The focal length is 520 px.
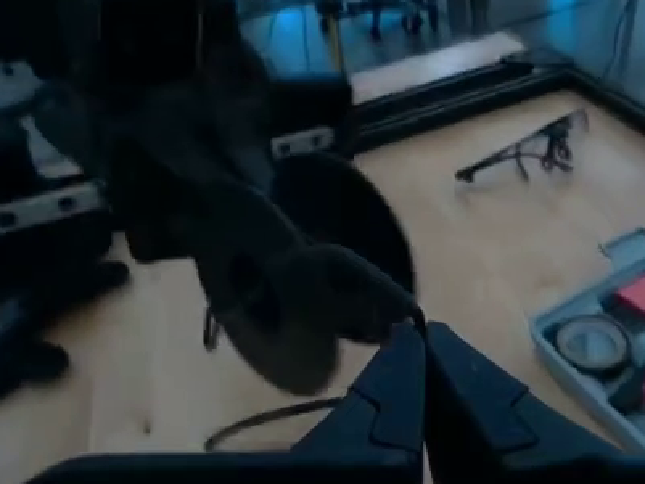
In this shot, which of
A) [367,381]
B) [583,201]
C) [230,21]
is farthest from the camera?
[583,201]

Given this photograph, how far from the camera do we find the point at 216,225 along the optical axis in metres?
0.185

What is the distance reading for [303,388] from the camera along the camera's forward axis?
6.22 inches

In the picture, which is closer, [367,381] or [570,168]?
[367,381]

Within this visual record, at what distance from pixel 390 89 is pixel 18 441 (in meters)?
0.496

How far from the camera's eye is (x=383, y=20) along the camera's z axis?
2575 mm

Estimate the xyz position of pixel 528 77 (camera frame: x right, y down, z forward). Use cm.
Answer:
(22.7, -18.0, 55.7)

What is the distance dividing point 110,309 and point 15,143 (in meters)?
0.277

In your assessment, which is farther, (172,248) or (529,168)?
(529,168)

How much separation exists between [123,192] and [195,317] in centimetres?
23.0

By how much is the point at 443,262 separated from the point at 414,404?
0.346 meters

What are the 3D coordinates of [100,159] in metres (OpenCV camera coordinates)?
(-0.082, -0.031, 0.203)

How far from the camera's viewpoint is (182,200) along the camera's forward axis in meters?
0.199

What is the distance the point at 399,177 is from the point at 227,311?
35.3 cm

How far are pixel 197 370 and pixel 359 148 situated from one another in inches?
11.19

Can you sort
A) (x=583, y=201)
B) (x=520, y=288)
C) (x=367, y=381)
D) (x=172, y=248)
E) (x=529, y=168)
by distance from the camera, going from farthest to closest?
(x=529, y=168), (x=583, y=201), (x=520, y=288), (x=172, y=248), (x=367, y=381)

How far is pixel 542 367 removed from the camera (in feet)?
1.036

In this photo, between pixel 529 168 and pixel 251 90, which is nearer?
pixel 251 90

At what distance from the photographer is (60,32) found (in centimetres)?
24.0

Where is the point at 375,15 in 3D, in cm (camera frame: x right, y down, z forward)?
(26.6, -111.5, 256.9)

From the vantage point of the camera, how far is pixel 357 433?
0.199 feet

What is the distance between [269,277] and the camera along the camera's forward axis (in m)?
0.156

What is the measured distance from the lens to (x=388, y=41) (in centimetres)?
243.5
